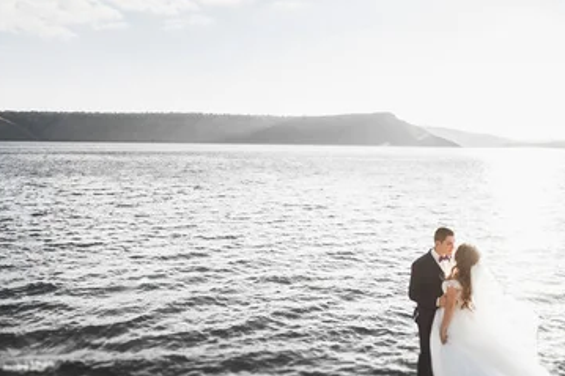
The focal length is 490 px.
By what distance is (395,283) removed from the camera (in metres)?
21.0

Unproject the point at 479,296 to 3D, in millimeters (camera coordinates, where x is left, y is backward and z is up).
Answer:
(-3774, -9180, -2086)

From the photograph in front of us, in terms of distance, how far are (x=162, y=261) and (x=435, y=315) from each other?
58.5 ft

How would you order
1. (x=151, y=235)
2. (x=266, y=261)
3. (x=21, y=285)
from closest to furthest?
(x=21, y=285)
(x=266, y=261)
(x=151, y=235)

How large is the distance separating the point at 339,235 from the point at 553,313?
16.9m

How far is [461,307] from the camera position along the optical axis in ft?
29.6

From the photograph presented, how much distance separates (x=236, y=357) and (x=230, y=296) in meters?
5.79

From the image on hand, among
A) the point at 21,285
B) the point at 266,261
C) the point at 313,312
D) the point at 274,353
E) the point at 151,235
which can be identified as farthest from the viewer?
the point at 151,235

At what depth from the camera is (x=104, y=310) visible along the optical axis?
17591 millimetres

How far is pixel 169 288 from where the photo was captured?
20399 mm

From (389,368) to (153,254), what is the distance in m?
17.0

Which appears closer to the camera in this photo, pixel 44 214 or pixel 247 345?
pixel 247 345

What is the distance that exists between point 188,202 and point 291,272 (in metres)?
27.9

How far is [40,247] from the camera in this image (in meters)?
28.0

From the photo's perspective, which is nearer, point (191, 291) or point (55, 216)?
point (191, 291)

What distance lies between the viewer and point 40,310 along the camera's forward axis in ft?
57.9

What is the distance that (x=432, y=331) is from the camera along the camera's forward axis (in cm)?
956

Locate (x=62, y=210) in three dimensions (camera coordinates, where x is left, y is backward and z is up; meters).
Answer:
(18.09, -42.66, -1.82)

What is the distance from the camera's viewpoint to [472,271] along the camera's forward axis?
9.15 m

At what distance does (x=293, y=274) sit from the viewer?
2264 cm

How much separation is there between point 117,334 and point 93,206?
31.9m

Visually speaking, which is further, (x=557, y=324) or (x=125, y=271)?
(x=125, y=271)

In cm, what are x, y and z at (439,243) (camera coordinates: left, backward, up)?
(-304, -928, -107)
